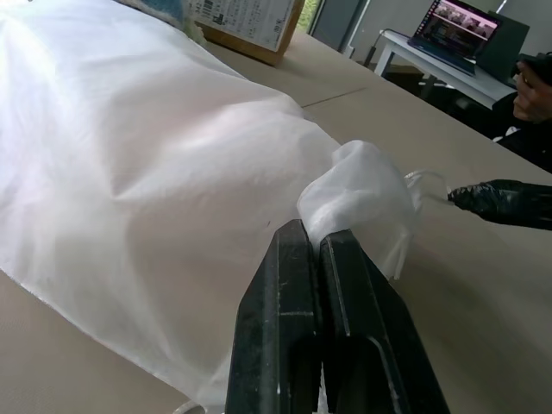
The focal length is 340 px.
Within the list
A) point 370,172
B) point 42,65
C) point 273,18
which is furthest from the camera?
point 273,18

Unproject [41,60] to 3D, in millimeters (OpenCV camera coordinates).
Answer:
(-103, -65, 144)

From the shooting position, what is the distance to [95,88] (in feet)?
0.420

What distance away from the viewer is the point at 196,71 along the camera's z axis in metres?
0.145

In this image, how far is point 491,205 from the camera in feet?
0.686

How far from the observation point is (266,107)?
13.7 cm

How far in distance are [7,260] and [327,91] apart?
1.227 feet

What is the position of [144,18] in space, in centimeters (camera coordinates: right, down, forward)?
(-7.7, -11.1, 19.3)

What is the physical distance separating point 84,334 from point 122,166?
6.0cm

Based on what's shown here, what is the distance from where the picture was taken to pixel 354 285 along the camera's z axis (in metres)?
0.065

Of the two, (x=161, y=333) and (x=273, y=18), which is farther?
(x=273, y=18)

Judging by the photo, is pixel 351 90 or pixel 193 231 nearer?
pixel 193 231

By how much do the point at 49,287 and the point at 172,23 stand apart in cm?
24.3

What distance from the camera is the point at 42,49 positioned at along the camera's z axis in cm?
14.9

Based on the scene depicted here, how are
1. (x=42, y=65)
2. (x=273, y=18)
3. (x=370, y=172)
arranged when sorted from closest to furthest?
(x=370, y=172)
(x=42, y=65)
(x=273, y=18)

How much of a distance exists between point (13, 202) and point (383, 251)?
13.9 cm

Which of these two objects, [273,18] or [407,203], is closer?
[407,203]

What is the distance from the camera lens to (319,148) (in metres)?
0.117

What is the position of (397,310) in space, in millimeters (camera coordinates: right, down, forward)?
(22, 19, 62)

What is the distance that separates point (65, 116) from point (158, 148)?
4.1cm

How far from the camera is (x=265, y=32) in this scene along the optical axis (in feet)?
1.288

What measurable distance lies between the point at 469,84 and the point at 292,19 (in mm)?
946

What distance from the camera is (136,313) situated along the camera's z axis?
106 millimetres
